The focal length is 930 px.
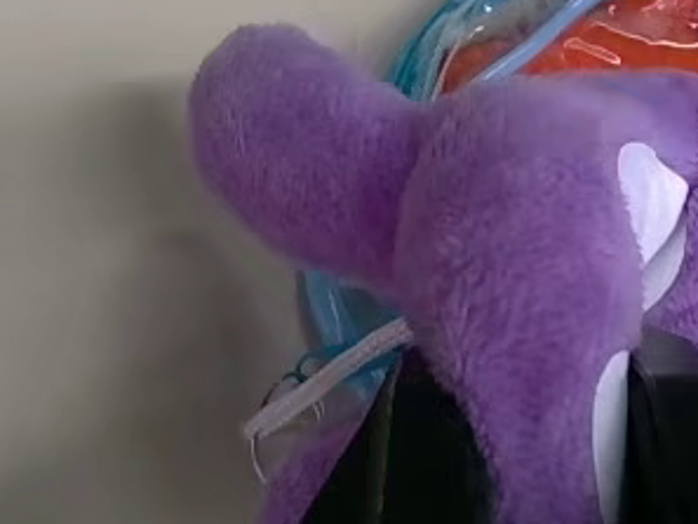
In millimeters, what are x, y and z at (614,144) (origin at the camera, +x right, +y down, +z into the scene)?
(25, -11, 85)

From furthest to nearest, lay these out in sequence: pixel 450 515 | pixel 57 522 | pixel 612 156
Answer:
pixel 57 522 → pixel 612 156 → pixel 450 515

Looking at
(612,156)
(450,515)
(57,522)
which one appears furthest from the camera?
(57,522)

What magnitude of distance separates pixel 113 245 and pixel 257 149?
0.048 meters

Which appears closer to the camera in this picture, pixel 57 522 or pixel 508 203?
pixel 508 203

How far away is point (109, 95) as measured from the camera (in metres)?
0.156

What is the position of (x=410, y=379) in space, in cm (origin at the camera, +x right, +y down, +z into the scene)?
(0.5, 0.9, 7.3)

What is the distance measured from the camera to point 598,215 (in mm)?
74

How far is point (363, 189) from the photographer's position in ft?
0.323

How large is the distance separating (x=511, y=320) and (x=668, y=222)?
4.3cm

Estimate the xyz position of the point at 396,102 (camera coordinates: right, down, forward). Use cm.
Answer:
(0.5, -1.8, 10.5)

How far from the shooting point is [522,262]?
0.071 m

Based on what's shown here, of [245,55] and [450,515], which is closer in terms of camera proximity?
[450,515]

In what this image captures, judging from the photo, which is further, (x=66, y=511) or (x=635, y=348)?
(x=66, y=511)

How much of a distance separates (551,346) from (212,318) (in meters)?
0.089

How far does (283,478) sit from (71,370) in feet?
0.154

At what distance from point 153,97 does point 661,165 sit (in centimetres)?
9.1

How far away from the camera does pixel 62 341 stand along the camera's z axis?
0.137m

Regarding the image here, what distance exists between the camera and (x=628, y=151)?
9.3cm

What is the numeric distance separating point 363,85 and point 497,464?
0.054 meters

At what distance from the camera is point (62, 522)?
0.420ft

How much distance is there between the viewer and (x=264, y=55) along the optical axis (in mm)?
111

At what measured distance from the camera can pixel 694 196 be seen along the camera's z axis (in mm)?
108
